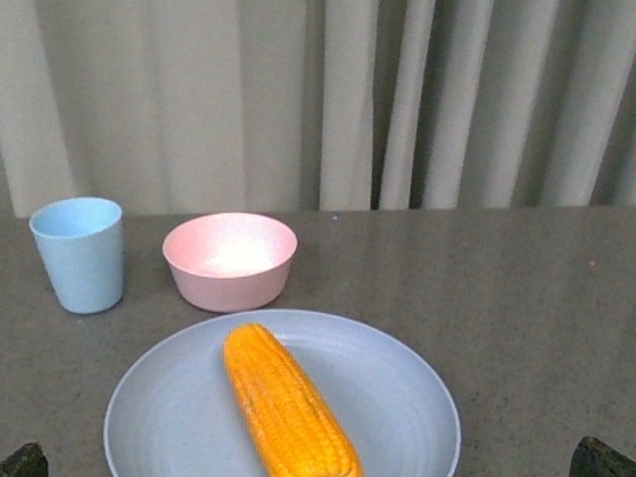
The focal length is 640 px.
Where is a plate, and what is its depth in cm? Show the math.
Position in the image: (182, 458)
Edges: (104, 438), (460, 438)
Span in the image = 460 − 104 = 356 px
Physical span ≈ 21.6 cm
Distance from the camera = focal length × physical span ÷ span in the image = 640 × 21.6 ÷ 356 = 38.8 cm
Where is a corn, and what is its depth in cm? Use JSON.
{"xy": [309, 458], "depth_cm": 34.7}
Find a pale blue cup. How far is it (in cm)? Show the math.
Position in the image: (89, 285)
Edges: (74, 197), (79, 312)
Span in the image = √((79 − 74)² + (312 − 197)²) = 115 px
Physical span ≈ 10.2 cm
Distance from the camera = focal length × physical span ÷ span in the image = 640 × 10.2 ÷ 115 = 56.8 cm
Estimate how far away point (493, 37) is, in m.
0.631
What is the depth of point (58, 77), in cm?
63.1
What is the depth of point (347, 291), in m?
0.575
